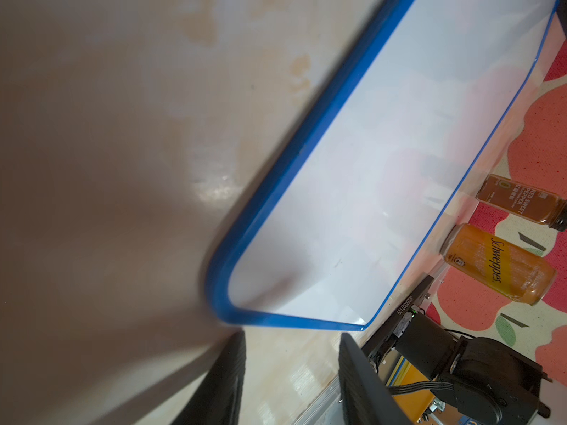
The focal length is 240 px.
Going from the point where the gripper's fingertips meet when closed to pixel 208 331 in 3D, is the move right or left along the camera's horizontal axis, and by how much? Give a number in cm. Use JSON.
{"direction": "left", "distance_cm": 2.8}

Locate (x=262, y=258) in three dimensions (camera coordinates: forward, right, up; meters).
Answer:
(0.079, -0.007, -0.014)

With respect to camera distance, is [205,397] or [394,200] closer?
[205,397]

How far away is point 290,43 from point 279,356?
0.427 ft

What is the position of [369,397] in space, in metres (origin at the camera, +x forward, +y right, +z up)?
(0.062, 0.023, -0.046)

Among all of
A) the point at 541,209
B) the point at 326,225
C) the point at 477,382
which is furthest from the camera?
the point at 541,209

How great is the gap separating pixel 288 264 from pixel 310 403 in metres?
0.19

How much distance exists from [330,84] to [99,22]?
47 millimetres

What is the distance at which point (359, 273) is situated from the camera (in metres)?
0.15

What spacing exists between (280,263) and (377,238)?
0.08 m

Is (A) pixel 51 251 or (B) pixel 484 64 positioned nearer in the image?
(A) pixel 51 251

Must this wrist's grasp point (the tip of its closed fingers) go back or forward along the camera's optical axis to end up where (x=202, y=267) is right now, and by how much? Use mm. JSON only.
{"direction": "back", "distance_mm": 32}

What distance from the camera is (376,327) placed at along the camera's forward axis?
295 millimetres

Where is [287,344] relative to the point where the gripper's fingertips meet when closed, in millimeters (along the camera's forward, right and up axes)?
(30, -2, -16)

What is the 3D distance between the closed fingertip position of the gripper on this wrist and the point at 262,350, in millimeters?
23

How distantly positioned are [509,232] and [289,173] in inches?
23.50

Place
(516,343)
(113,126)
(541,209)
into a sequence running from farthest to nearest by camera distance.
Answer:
(516,343) → (541,209) → (113,126)

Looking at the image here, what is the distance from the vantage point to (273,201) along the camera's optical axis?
6.9cm

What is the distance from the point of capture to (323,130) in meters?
0.07

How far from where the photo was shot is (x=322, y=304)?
131 mm

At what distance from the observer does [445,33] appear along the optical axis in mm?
83

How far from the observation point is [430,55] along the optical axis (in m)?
0.08

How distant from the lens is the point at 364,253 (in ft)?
0.45

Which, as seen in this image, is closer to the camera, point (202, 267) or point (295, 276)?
point (202, 267)

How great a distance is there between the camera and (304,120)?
2.42 inches

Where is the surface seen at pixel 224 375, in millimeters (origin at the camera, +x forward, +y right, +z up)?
(73, -17, -46)

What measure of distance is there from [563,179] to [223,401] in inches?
23.39
